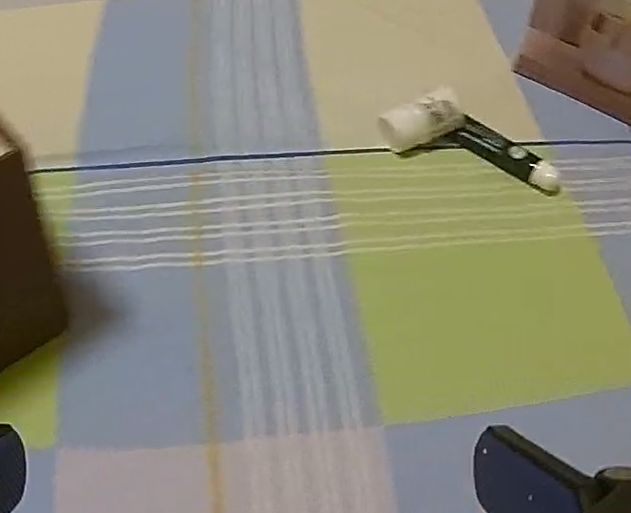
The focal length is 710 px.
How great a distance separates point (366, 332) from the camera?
1.139 ft

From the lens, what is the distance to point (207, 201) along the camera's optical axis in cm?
38.9

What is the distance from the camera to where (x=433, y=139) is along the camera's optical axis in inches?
17.20

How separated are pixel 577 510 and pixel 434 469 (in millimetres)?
214

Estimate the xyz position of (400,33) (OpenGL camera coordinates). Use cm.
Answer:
(6.4, 16.2, -50.2)

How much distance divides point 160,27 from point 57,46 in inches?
2.95

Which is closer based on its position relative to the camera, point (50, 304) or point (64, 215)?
point (50, 304)

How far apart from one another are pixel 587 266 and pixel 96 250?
0.891ft

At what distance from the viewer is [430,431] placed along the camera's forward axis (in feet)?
1.040

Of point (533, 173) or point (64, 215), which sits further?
point (533, 173)

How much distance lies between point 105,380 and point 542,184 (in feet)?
0.890

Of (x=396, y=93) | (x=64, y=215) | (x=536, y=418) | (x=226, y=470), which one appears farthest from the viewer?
(x=396, y=93)

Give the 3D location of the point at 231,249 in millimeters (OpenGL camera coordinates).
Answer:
(-44, 4, -372)

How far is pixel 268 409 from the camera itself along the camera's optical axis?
0.317 meters

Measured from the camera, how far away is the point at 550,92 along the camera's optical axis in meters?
0.478

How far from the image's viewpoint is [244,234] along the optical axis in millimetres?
379

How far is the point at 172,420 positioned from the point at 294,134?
0.196 metres

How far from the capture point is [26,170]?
24.9 cm

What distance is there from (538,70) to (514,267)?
0.174 metres

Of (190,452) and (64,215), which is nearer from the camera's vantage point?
(190,452)

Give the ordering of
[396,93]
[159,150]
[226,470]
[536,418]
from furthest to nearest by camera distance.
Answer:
1. [396,93]
2. [159,150]
3. [536,418]
4. [226,470]

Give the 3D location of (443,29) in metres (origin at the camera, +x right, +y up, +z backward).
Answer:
(0.098, 0.170, -0.510)

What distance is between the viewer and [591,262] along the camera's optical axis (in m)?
0.387
